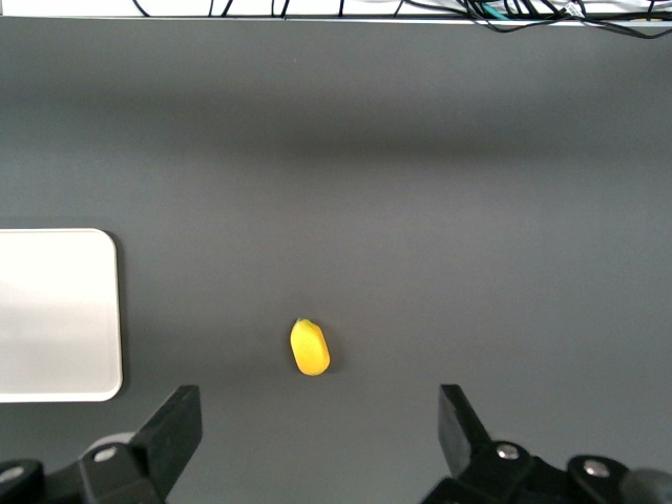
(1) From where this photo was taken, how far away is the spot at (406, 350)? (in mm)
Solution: Close to 619 mm.
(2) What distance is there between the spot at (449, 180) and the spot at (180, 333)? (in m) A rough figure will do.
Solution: It comes to 0.46 m.
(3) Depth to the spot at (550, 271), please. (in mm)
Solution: It's about 610 mm away.
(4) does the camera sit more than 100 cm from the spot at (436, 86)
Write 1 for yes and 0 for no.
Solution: 0
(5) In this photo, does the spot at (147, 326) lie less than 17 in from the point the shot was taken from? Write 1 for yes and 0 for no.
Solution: 0
